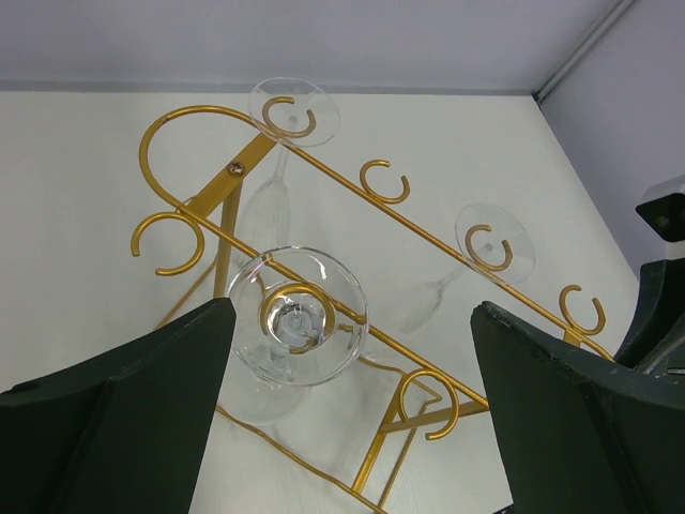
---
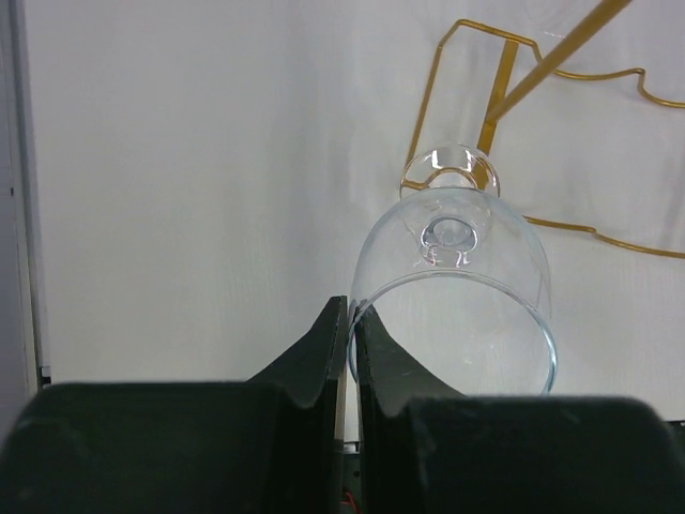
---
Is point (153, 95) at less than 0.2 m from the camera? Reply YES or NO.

NO.

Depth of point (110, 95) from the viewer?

Roughly 0.408 m.

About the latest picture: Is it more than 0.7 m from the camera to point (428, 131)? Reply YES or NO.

NO.

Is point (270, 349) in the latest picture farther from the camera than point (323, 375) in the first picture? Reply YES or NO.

YES.

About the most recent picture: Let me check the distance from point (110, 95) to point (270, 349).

Roughly 0.296 m.

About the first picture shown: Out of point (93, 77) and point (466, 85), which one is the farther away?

Point (466, 85).

